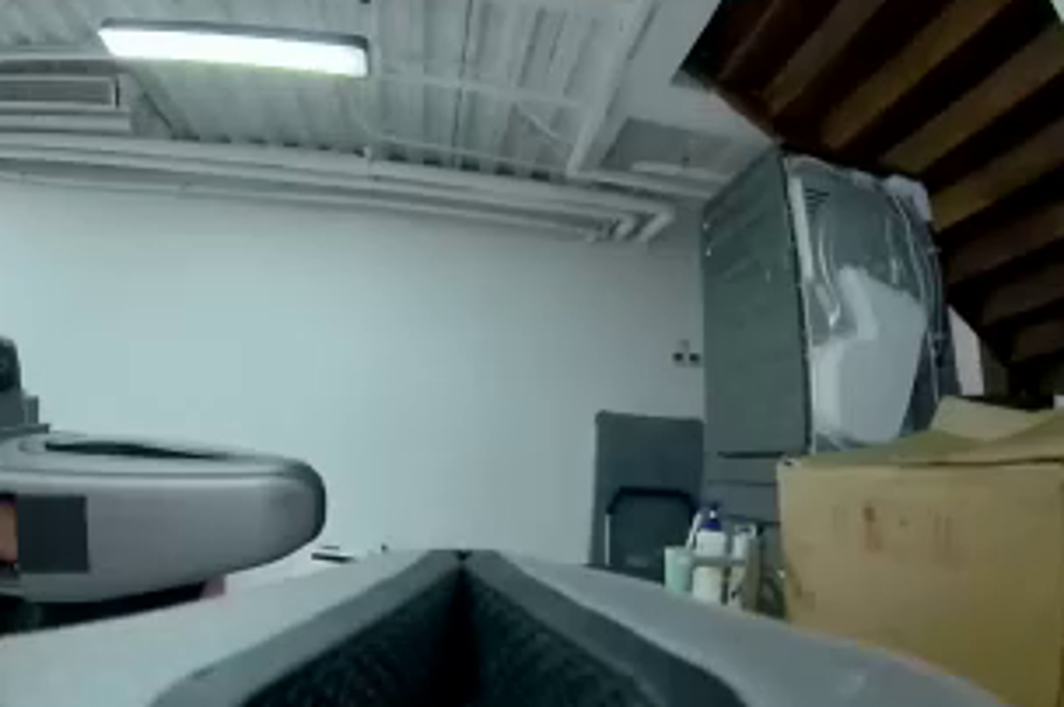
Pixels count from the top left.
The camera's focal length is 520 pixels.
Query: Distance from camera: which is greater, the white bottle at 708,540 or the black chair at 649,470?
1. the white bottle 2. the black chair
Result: 2
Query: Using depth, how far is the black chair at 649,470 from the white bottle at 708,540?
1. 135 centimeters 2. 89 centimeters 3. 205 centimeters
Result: 3
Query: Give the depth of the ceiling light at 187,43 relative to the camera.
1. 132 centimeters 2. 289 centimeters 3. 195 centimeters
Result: 3
